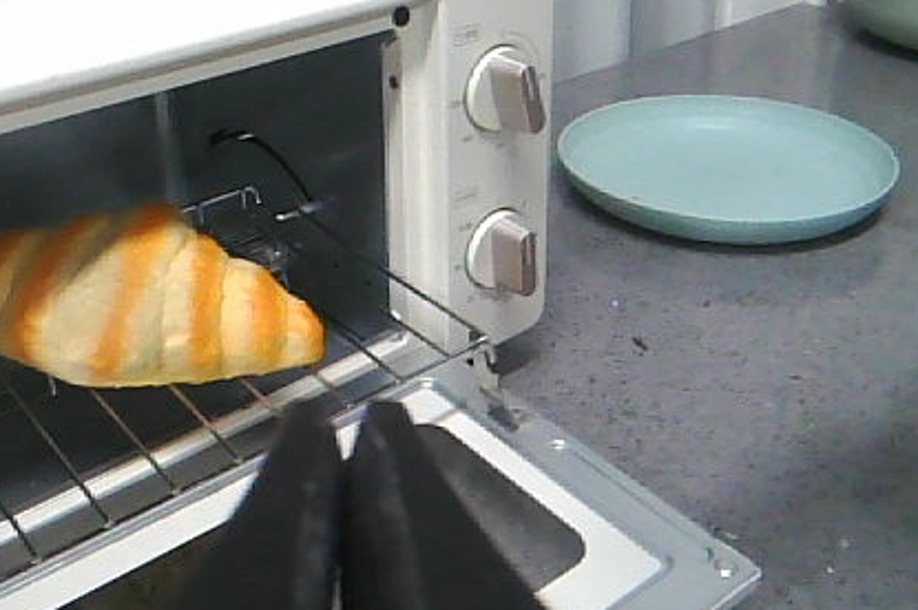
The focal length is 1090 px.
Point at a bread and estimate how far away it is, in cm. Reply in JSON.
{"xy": [105, 301], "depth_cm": 38.0}
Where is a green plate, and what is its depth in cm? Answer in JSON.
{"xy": [700, 169], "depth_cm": 70.6}
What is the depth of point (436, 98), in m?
0.42
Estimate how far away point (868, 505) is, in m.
0.43
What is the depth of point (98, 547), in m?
0.39
